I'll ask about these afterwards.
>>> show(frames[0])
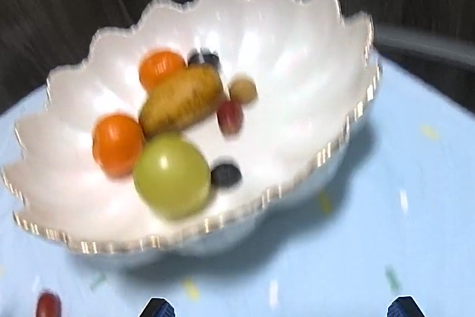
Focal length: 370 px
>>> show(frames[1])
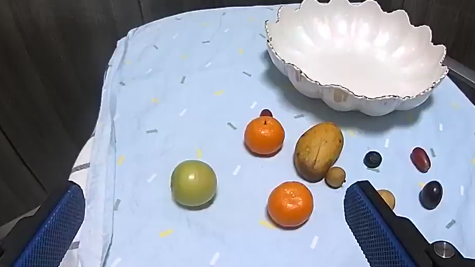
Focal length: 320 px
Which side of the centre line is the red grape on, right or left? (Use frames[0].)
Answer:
left
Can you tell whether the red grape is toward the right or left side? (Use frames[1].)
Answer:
right
